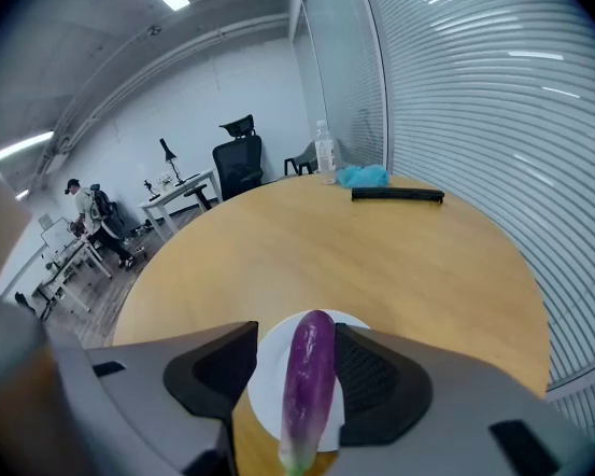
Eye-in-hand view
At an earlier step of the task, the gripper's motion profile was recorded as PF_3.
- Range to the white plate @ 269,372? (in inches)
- The distance between the camera and the white plate @ 269,372 comes out to 6.0 inches.
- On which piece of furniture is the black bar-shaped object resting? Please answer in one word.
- Table
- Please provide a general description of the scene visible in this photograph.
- A two-jawed gripper holds a purple eggplant over a white plate on a round wooden table. A clear bottle, a crumpled blue item and a black bar-shaped object rest towards the far side of the table. Behind it is an office-like room with desks, chairs and a person wearing a cap and a backpack.
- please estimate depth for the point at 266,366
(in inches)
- The distance between the lens and the point at 266,366 is 6.2 inches.
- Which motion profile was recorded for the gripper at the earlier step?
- The recorded motion profile was PF_3.
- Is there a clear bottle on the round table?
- Yes, a clear bottle stands on the table.
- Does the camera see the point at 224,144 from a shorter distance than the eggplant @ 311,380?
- no
